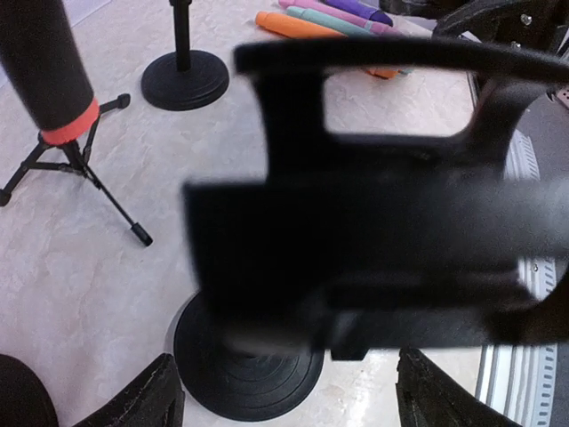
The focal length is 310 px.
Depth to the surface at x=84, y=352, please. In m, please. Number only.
0.197
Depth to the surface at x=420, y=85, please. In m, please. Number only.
0.439
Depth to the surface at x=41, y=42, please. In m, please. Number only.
0.079
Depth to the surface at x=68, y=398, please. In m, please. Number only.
0.176
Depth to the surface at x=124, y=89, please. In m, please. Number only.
0.336
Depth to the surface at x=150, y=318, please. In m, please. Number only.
0.222
